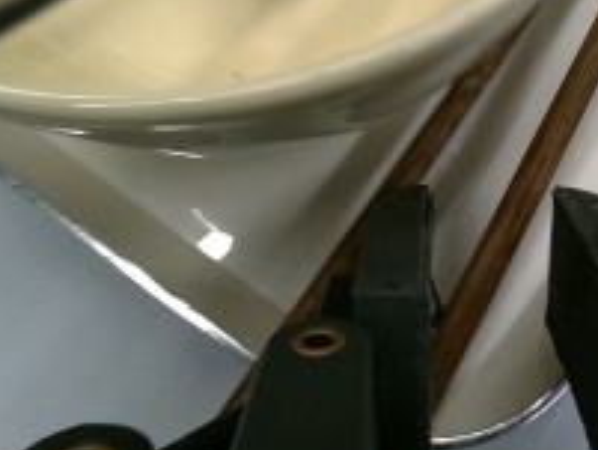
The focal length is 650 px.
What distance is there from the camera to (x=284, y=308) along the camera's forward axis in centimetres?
12.7

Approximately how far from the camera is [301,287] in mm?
128

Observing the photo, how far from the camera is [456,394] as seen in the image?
0.112 meters

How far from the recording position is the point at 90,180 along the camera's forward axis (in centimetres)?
13.6

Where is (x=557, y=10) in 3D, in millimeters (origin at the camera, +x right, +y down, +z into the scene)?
(53, -45, 126)

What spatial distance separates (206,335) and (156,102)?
74 millimetres

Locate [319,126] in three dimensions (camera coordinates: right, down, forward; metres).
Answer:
(0.003, -0.013, 0.084)

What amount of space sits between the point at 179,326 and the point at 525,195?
0.071 metres

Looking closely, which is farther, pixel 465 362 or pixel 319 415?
pixel 465 362

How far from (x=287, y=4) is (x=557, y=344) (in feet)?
0.268

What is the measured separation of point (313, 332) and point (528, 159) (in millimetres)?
69

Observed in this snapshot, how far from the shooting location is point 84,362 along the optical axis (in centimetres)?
13.3

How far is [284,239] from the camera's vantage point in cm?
13.0

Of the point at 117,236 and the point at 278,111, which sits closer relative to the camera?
the point at 278,111

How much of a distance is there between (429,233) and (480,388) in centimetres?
3.6

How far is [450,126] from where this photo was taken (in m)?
0.125

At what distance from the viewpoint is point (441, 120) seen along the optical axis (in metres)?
0.125

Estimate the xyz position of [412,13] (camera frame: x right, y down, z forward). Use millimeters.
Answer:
(22, -41, 123)

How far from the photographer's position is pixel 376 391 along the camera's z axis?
6.8cm

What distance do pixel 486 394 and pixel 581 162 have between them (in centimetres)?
5.0
